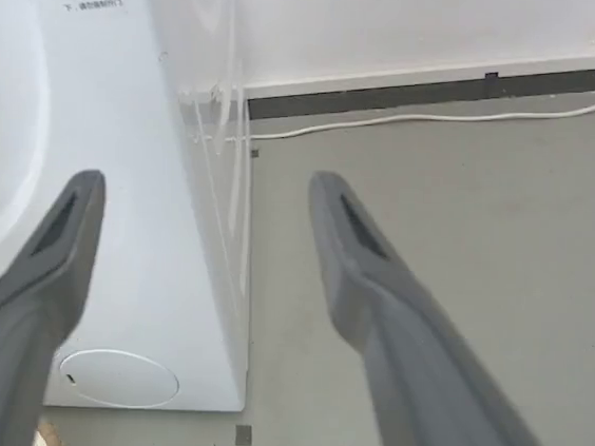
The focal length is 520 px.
Relative to the camera, the point at <359, 61> sits at a depth of 84.2 cm.
The point at <507, 167> has a depth from the camera of 80.4 cm.
Of the two, the point at <265, 294> and the point at <439, 65>, the one nearest the camera is the point at <265, 294>.
